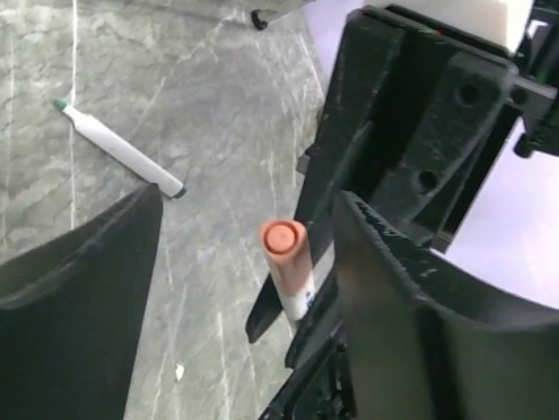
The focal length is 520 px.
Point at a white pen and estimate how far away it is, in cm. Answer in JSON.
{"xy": [129, 156], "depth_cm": 33.0}
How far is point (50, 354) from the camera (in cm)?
7.7
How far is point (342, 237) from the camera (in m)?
0.132
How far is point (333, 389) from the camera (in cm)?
46.0
